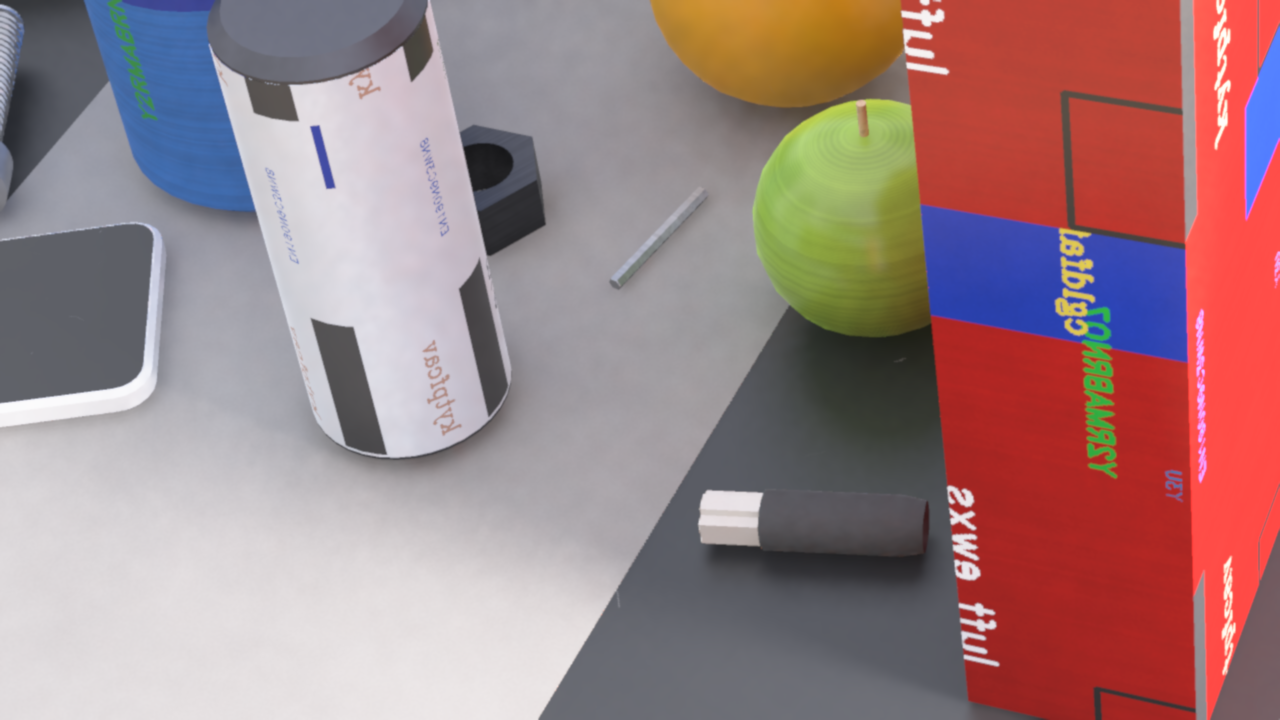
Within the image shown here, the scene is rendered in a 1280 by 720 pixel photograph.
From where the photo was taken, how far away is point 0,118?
957 mm

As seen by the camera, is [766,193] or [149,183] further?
[149,183]

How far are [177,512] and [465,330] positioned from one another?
0.299ft

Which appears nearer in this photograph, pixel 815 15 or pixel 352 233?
pixel 352 233

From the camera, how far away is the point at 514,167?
2.970 ft

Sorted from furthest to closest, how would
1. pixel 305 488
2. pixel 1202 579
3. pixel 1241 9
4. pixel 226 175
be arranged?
1. pixel 226 175
2. pixel 305 488
3. pixel 1202 579
4. pixel 1241 9

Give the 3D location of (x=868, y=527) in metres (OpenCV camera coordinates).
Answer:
(0.055, 0.041, 0.800)

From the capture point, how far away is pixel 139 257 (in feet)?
2.993

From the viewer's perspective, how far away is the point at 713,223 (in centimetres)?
90.4

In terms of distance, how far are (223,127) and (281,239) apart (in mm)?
107

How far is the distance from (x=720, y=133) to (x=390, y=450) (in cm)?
14.9

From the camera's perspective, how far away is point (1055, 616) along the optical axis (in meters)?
0.737

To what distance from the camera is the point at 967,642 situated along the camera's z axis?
0.756 metres

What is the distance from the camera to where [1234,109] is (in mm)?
662

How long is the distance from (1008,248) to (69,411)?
31.4cm

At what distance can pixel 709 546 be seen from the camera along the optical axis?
818 mm

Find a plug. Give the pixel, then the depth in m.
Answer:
[817, 521], 0.803 m

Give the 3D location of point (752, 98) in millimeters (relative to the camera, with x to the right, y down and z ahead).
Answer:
(31, -72, 914)
